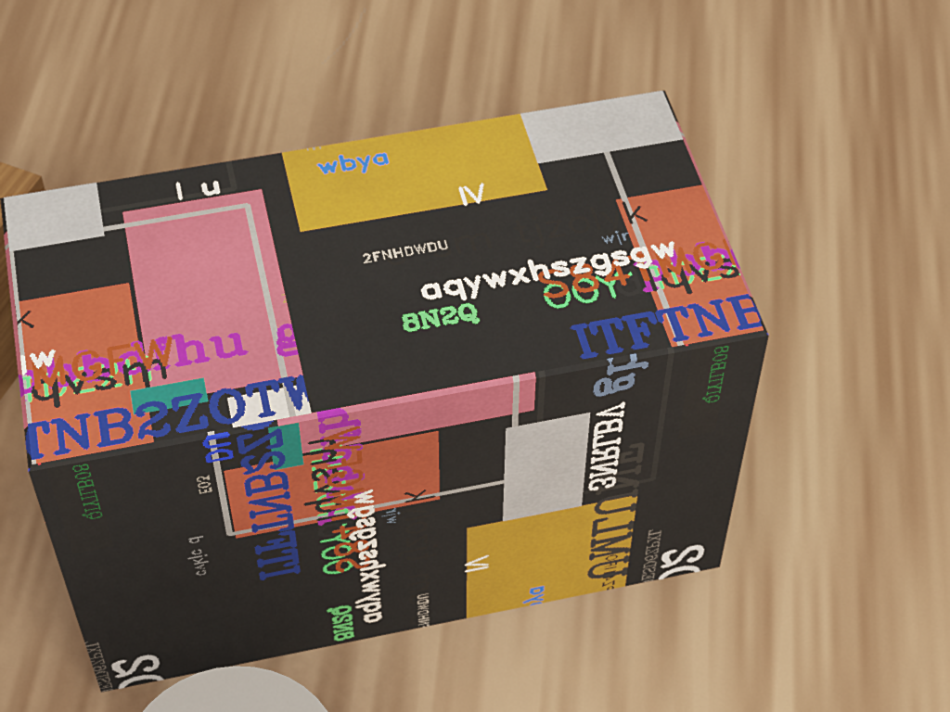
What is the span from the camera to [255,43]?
19.26 inches

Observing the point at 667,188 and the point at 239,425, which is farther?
the point at 667,188

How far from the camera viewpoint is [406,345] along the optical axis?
325 millimetres

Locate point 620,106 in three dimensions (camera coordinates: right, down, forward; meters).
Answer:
(0.028, -0.049, 0.362)

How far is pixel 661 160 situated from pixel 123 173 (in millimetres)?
163

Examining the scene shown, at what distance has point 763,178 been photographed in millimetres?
460

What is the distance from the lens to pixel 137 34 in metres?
0.491

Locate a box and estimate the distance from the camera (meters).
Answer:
(379,383), 0.320 meters

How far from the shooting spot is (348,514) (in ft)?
1.120

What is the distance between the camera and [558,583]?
0.379 m

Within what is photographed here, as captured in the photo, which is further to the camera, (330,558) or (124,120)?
(124,120)

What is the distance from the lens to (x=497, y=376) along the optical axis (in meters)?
0.321

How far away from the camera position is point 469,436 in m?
0.331

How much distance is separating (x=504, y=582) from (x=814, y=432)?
0.085 metres

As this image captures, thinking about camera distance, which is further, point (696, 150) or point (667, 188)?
point (696, 150)

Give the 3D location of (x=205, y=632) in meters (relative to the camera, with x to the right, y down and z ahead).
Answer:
(-0.053, 0.054, 0.362)

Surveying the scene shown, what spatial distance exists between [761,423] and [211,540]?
137mm

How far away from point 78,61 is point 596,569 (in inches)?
8.12
